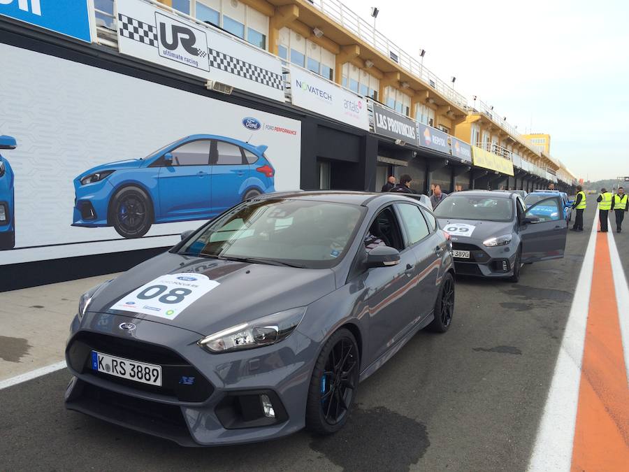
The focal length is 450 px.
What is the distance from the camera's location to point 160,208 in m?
8.34

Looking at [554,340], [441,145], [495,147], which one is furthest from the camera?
[495,147]

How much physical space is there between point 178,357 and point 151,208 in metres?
6.41

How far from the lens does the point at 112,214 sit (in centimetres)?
754

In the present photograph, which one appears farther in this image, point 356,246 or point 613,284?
point 613,284

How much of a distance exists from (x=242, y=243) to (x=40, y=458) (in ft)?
5.95

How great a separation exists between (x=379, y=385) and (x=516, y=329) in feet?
7.96

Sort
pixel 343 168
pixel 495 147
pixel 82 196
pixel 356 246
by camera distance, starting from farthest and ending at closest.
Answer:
1. pixel 495 147
2. pixel 343 168
3. pixel 82 196
4. pixel 356 246

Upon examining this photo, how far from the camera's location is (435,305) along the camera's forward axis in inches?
183

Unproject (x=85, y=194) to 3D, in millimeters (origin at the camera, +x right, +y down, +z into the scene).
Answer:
(-3660, -659, 7145)

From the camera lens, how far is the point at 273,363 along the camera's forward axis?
2369mm

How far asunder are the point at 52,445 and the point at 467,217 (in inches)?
294

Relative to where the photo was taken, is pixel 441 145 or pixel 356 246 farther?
pixel 441 145

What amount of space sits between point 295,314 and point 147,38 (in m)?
7.12

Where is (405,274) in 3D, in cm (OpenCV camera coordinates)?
(77, 33, 378)

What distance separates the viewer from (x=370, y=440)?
2.73m

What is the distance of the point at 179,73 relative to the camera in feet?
28.0

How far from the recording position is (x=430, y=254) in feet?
14.6

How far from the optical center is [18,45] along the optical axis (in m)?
6.07

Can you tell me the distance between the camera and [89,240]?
725 cm

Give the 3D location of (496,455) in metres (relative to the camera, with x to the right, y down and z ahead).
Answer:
(1.07, 1.29, 2.63)

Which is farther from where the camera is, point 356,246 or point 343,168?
point 343,168

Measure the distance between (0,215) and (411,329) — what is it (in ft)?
18.6
